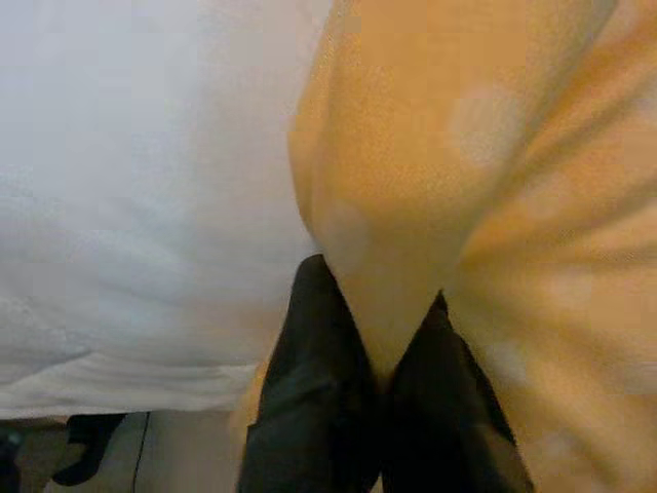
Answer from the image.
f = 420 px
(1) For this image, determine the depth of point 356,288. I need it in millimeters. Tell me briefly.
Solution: I'd say 63 millimeters.
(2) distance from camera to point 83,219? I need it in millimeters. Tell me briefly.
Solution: Looks like 114 millimeters.
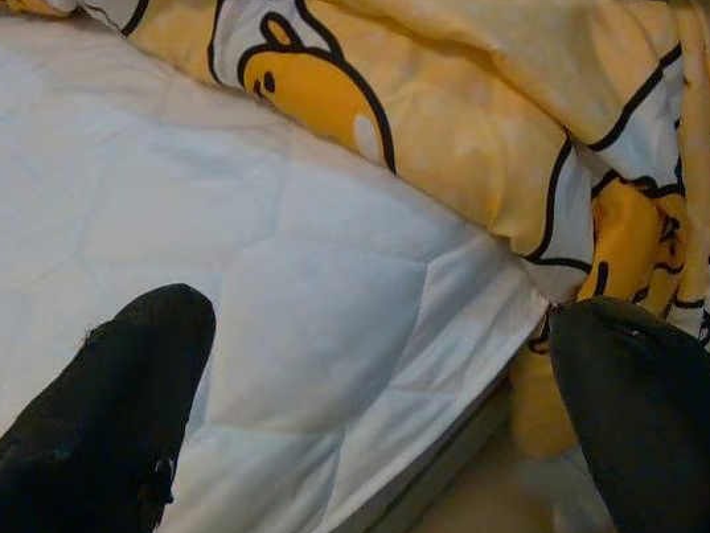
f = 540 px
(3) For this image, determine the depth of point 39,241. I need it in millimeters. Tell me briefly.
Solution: I'd say 335 millimeters.
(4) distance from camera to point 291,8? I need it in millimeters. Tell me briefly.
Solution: Looks like 317 millimeters.
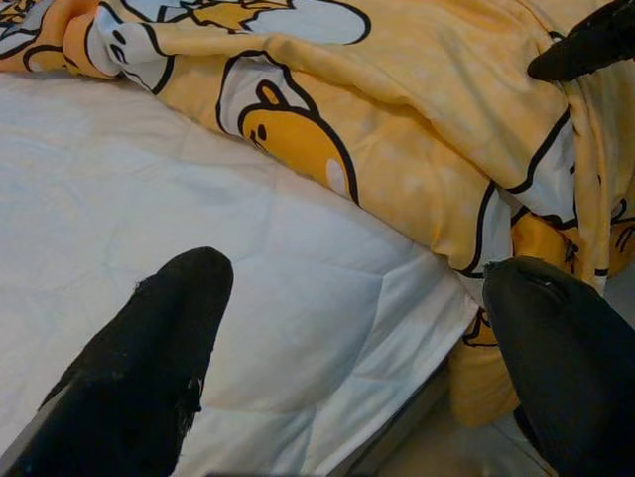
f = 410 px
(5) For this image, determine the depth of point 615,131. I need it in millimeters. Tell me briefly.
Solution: I'd say 350 millimeters.
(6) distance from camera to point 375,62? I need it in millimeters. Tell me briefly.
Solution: Looks like 311 millimeters.
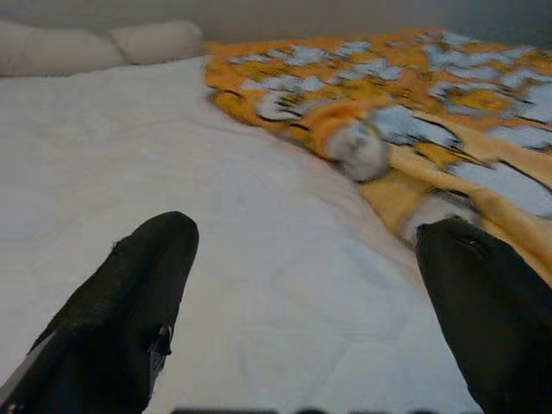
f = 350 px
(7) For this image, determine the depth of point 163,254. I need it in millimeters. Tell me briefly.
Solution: I'd say 79 millimeters.
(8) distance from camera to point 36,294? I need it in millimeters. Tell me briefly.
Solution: Looks like 356 millimeters.
